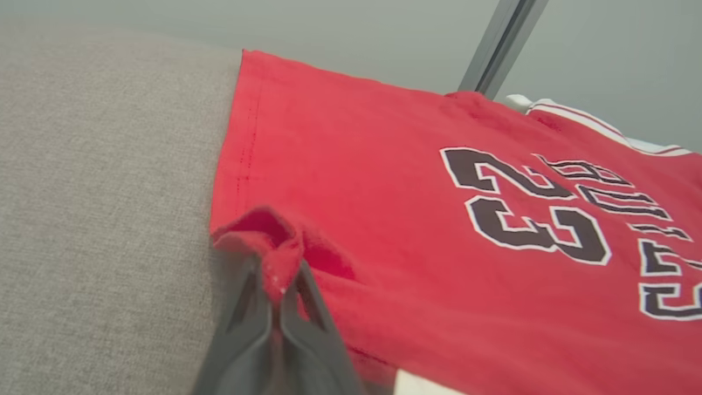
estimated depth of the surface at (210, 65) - 34.9 centimetres
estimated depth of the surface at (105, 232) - 17.3 centimetres
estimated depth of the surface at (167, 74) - 31.0 centimetres
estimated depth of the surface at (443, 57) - 71.7 centimetres
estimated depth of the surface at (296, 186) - 21.4 centimetres
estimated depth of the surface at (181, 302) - 15.8 centimetres
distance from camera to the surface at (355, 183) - 23.5 centimetres
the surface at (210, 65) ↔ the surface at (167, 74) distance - 4.8 centimetres
